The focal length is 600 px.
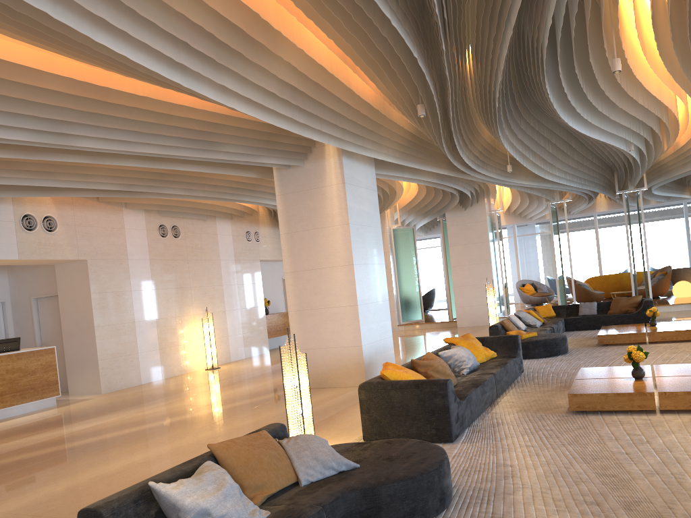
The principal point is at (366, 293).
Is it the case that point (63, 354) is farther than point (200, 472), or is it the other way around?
point (63, 354)

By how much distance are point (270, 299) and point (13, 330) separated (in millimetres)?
7012

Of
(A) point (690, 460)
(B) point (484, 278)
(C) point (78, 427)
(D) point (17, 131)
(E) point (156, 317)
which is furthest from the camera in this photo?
(B) point (484, 278)

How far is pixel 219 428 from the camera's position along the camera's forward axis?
7189mm

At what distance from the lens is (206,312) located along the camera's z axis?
14.0 metres

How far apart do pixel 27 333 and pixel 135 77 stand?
8645mm

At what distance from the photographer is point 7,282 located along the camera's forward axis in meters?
12.7

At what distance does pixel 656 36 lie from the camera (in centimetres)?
705

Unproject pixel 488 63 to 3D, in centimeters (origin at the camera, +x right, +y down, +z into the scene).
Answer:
(132, -249, 649)

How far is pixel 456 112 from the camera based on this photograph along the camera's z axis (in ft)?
29.3

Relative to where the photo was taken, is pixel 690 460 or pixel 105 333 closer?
pixel 690 460

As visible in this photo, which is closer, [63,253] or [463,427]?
[463,427]

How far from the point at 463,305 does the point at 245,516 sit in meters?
15.6

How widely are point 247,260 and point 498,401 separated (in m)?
10.6

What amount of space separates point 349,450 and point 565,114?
19.9ft

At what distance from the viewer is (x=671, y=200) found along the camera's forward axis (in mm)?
22166

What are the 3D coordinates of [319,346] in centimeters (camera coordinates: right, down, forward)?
(-74, 83, 943)

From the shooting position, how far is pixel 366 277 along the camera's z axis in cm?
951

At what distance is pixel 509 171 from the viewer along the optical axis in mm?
11919

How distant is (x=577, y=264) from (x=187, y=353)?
16527mm

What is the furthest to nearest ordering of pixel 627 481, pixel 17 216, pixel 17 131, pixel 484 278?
pixel 484 278, pixel 17 216, pixel 17 131, pixel 627 481

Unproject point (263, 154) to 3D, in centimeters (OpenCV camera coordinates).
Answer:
(-150, -203, 873)
